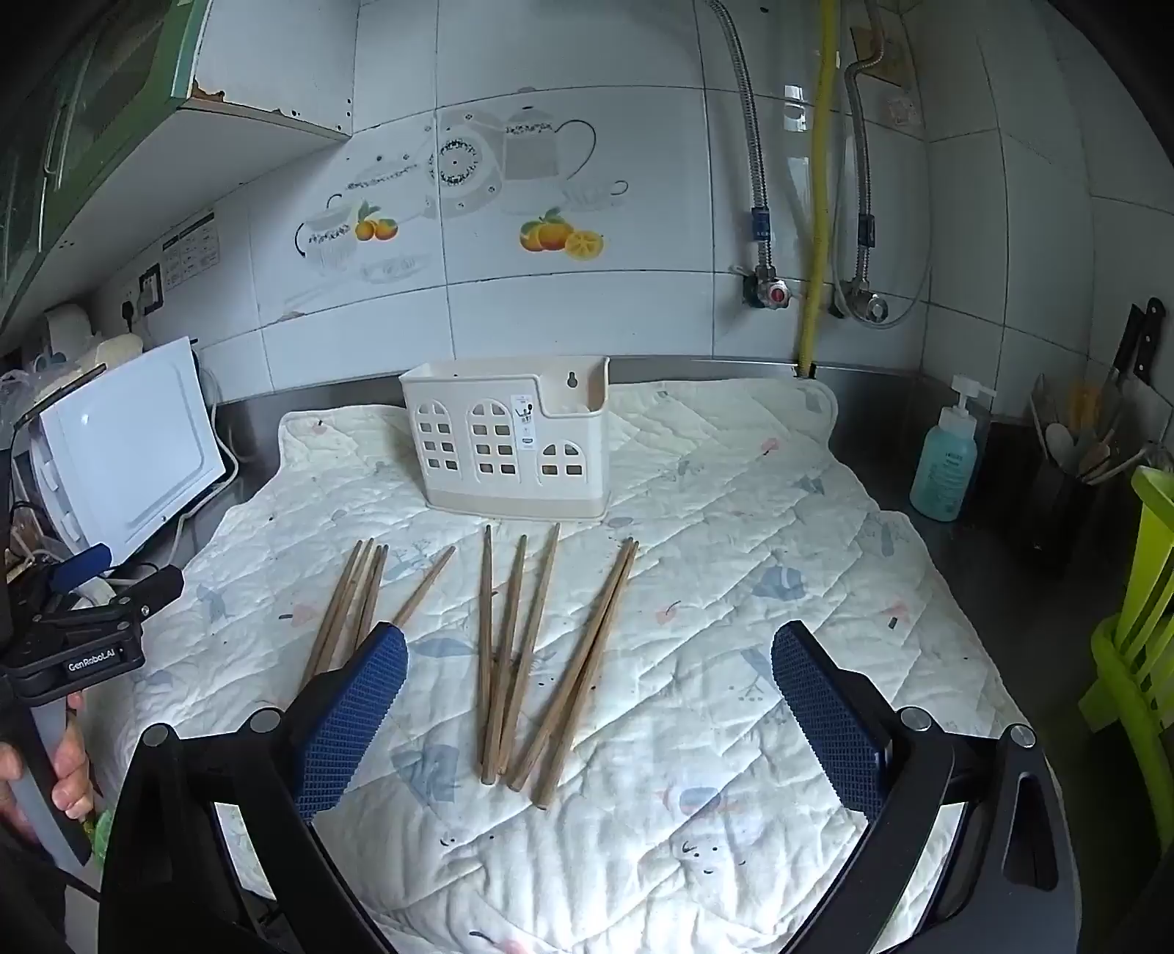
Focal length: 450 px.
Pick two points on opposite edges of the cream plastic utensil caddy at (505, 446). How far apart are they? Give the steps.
Physical span: about 15.6 cm
Opposite edges: (504, 359), (507, 516)
Span in pixels = sqrt((507 - 504)^2 + (516 - 359)^2) = 157 px
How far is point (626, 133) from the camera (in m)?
0.400
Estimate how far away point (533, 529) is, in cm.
41.5
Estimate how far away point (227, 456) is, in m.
0.601
